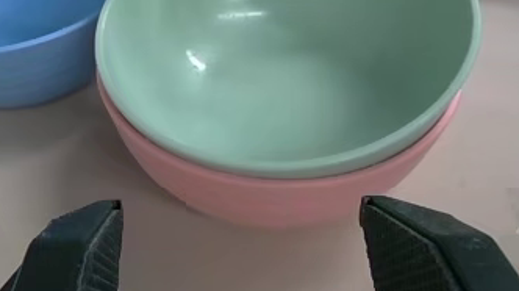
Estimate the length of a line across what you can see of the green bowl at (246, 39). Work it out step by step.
Physical size ≈ 14.0 cm
Opposite edges: (97, 39), (479, 39)
Size in pixels = 479 - 97 = 382 px
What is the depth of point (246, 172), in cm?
19.8
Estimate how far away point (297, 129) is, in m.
0.261
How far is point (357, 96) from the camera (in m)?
0.270
